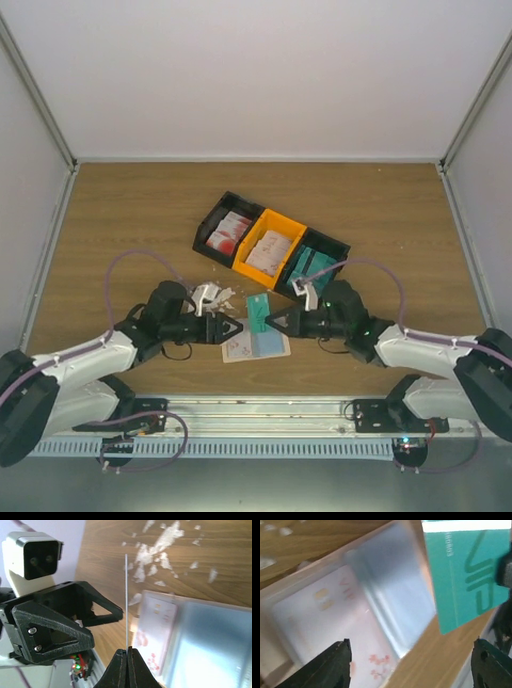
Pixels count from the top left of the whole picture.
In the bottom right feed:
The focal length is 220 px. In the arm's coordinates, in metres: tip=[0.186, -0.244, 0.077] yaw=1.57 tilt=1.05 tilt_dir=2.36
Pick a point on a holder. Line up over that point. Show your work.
Holder: at (392, 582)
Where the gripper would land: (326, 645)
Gap right in the image ≈ 0.057 m
Gap up in the image ≈ 0.049 m
Image right, in the arm's axes = (cos(yaw), sin(yaw)) = (cos(1.57), sin(1.57)) = (0.001, 1.000)
Image up, in the arm's axes = (-sin(yaw), cos(yaw)) = (-1.000, 0.001)
Move = gap right × image right + gap up × image up = 0.057 × (0.001, 1.000) + 0.049 × (-1.000, 0.001) = (-0.049, 0.057) m
Goal = tip + move = (0.186, -0.244) + (-0.049, 0.057) = (0.137, -0.187) m
Distance to move = √((-0.049)² + 0.057²) = 0.075 m
Lined up already (within 0.02 m)? 0.075 ≥ 0.02, so no
